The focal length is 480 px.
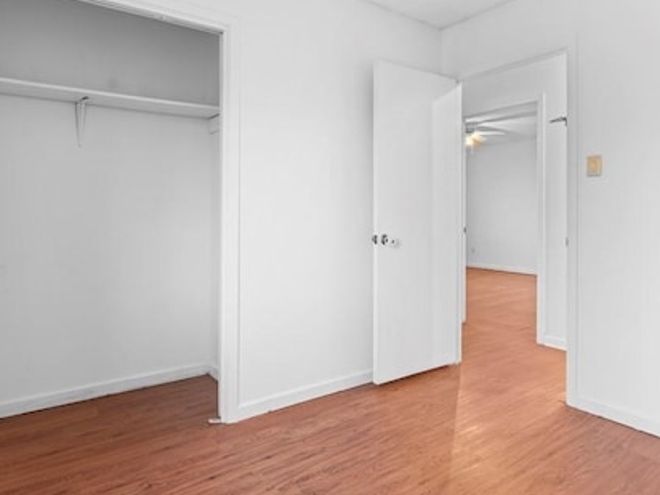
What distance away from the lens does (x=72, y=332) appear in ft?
9.40

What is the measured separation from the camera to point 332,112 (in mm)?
3077

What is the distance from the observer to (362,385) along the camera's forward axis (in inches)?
130

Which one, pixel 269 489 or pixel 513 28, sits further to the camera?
pixel 513 28

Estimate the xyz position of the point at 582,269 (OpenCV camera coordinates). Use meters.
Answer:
(1.46, 0.13, 2.98)

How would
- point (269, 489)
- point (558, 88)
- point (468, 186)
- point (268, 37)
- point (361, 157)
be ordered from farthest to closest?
point (468, 186)
point (558, 88)
point (361, 157)
point (268, 37)
point (269, 489)

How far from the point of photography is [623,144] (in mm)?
2768

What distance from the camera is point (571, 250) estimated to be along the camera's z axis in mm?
3031

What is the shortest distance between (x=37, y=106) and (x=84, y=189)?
1.77ft

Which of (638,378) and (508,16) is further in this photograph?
(508,16)

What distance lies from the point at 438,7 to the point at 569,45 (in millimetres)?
909

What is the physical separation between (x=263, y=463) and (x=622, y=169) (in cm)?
244

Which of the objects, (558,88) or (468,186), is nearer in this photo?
(558,88)

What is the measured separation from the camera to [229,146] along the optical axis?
8.49ft

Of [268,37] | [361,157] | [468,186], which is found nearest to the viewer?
[268,37]

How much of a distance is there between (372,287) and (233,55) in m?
1.74

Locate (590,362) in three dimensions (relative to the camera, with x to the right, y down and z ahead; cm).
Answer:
(150, 67, 297)

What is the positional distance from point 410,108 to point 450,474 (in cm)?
227

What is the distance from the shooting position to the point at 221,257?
2615 mm

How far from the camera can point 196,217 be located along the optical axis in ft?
11.0

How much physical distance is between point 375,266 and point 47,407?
7.16 ft

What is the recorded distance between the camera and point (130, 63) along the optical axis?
3.06m

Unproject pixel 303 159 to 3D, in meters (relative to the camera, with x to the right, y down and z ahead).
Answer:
(-0.17, -0.54, 2.94)
